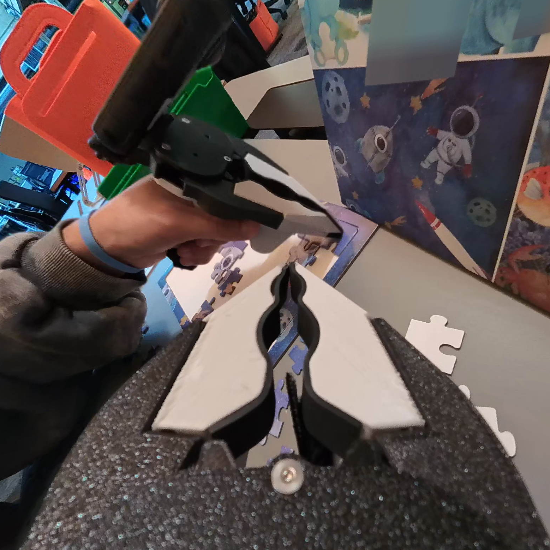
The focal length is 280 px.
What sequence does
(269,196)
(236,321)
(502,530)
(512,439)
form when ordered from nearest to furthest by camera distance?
(502,530) → (236,321) → (512,439) → (269,196)

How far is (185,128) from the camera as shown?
22.3cm

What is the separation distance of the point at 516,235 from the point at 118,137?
0.785ft

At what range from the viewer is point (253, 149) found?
25.7cm

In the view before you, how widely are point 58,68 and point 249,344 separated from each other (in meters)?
0.781

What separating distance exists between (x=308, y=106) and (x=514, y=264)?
15.09 inches

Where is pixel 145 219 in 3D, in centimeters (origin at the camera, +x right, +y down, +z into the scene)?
(-9.8, -4.2, 22.9)

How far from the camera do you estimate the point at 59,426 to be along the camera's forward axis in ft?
1.085

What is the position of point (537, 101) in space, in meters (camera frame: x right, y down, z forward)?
(0.095, -0.062, 0.102)

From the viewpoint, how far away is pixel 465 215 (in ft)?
0.508

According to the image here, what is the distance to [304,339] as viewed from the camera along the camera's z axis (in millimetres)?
107

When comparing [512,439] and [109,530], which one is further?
[512,439]

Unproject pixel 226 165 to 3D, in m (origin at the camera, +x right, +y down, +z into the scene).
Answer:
(-0.034, -0.079, 0.218)

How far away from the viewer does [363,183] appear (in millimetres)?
228

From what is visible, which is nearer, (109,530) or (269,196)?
(109,530)

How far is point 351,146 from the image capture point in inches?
8.50

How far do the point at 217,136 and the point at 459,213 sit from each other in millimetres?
184

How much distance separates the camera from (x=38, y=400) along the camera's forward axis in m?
0.306

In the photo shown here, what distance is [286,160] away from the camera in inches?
15.64

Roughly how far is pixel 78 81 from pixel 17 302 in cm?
58.8

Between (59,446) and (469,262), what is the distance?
19.82 inches

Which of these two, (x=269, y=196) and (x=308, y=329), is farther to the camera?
(x=269, y=196)

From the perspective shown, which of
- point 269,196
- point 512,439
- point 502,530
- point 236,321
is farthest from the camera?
point 269,196
